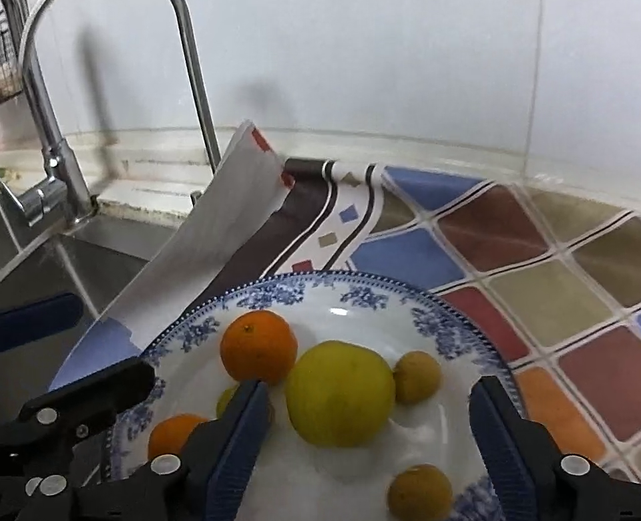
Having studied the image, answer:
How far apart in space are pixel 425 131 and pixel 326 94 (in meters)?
0.091

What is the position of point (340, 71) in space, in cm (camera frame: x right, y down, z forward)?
(1.3, -15.6, 31.5)

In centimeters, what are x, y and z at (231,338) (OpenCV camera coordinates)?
(-4.8, 4.1, 21.2)

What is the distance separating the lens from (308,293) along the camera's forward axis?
10.49 inches

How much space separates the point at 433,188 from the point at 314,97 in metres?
0.132

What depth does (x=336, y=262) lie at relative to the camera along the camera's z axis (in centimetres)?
30.3

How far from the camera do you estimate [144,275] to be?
0.268 metres

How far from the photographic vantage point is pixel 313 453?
18.5 cm

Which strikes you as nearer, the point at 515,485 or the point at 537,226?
the point at 515,485

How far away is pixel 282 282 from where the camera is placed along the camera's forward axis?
0.902ft

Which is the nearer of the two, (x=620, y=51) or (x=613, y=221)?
(x=620, y=51)

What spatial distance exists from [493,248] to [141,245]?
0.333m

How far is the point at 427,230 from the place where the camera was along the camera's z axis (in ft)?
1.050

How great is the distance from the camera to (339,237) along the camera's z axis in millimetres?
326

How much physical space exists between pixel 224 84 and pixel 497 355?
33.9 centimetres

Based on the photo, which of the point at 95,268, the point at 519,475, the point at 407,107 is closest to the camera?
the point at 519,475

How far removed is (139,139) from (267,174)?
0.777 feet

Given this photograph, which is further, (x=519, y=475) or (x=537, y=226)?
(x=537, y=226)

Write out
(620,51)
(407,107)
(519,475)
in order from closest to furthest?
1. (519,475)
2. (620,51)
3. (407,107)

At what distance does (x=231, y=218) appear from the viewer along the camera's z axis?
0.317 meters

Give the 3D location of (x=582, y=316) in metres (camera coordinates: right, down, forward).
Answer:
(0.169, 0.036, 0.227)

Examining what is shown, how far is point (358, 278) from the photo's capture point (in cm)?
26.8

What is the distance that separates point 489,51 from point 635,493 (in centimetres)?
28.4
